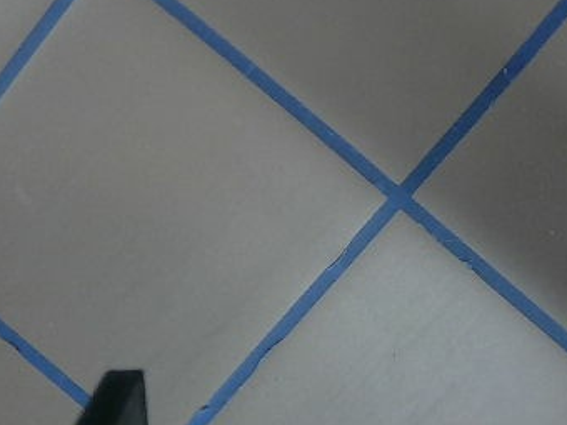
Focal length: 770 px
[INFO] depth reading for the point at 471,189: 46.0 centimetres.
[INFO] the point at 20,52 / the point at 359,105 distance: 21.5 centimetres.
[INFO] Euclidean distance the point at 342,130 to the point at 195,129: 9.1 centimetres.
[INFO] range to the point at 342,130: 46.5 centimetres.
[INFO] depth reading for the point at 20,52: 48.6 centimetres.
